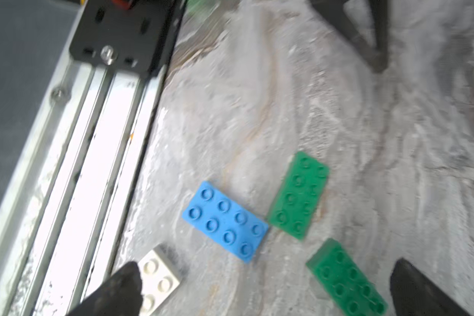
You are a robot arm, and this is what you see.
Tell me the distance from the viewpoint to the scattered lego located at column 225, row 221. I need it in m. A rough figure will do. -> approximately 0.21 m
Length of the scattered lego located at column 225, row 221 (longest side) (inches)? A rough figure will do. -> approximately 3 in
